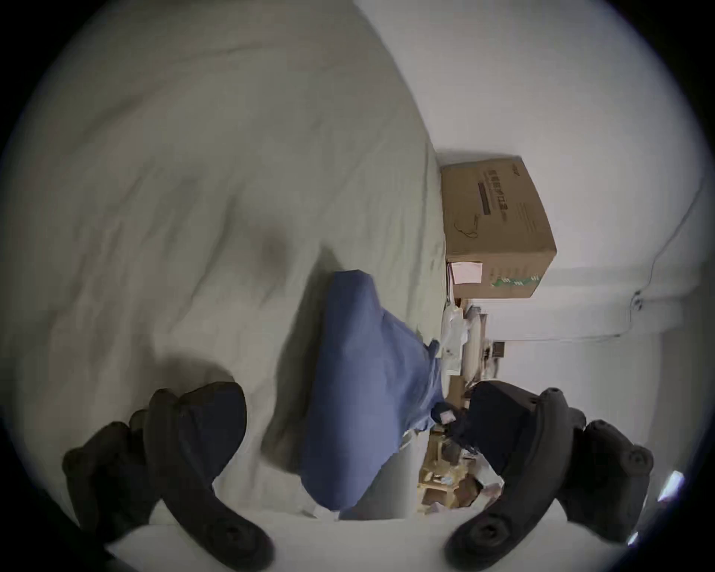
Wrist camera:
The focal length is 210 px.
Which object lies further away from the lens, pixel [425, 310] or pixel [203, 255]? -> pixel [425, 310]
Which object lies further away from the lens, pixel [504, 138] or pixel [204, 388]? -> pixel [504, 138]
Which object lies further away from the lens, pixel [470, 312] or pixel [202, 384]? -> pixel [470, 312]
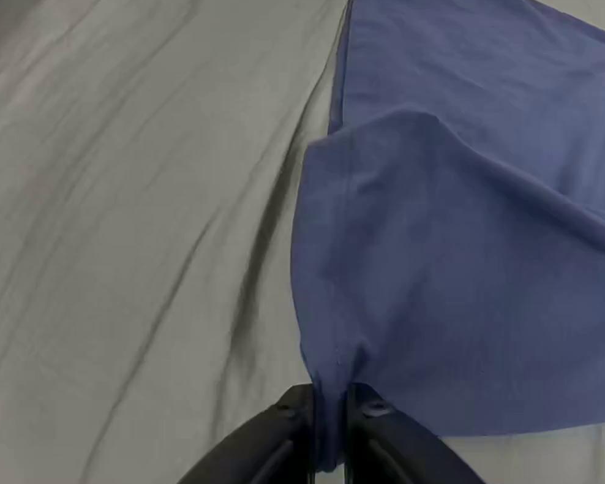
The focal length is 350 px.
Which object lies further away from the lens, pixel [422, 46] or pixel [532, 348]? -> pixel [422, 46]
Which object lies further away from the lens, pixel [334, 80] or pixel [113, 381]? -> pixel [334, 80]
Which object lies further away from the lens, pixel [466, 164] or pixel [151, 347]? -> pixel [466, 164]
